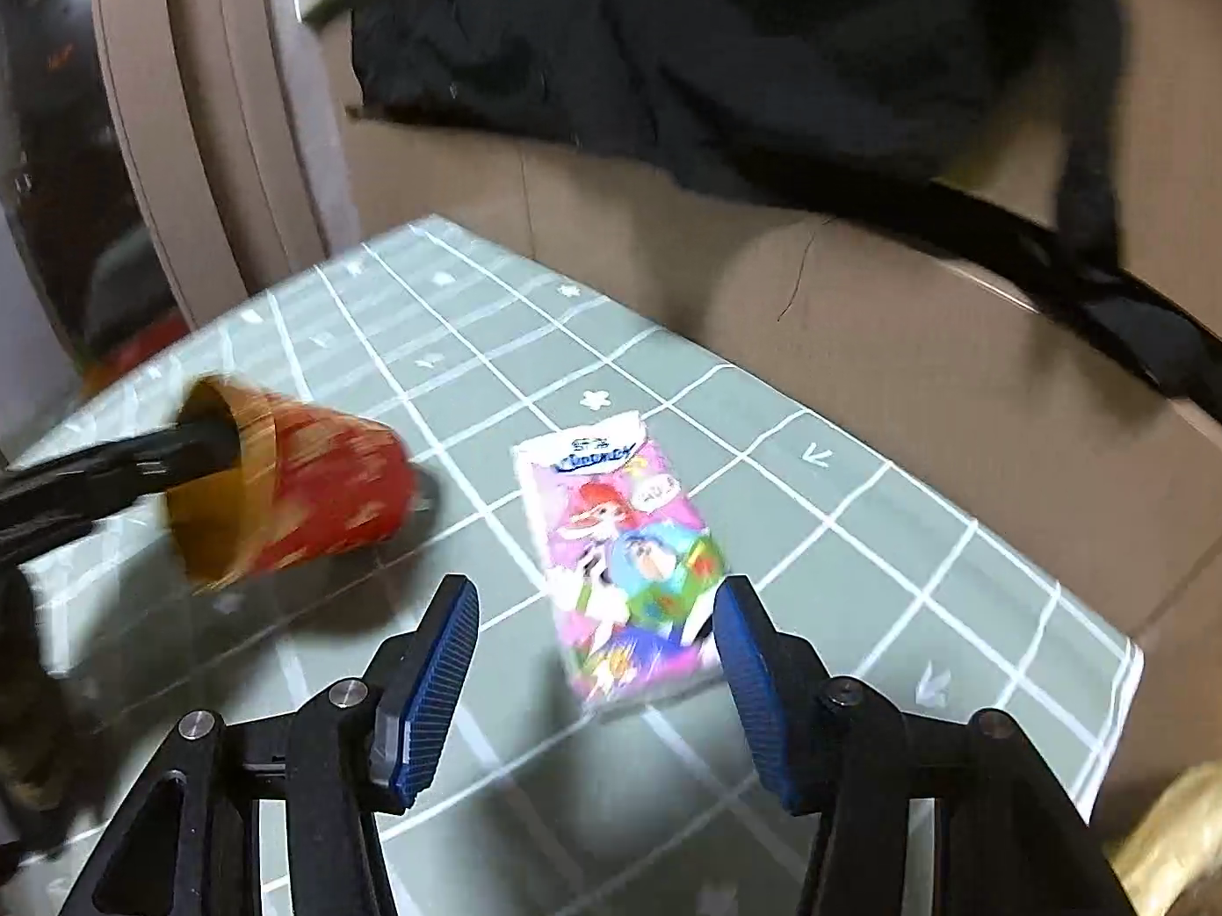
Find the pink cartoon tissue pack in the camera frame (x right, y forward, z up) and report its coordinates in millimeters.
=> 11, 166, -34
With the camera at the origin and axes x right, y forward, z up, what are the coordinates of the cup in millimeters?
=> -93, 151, -15
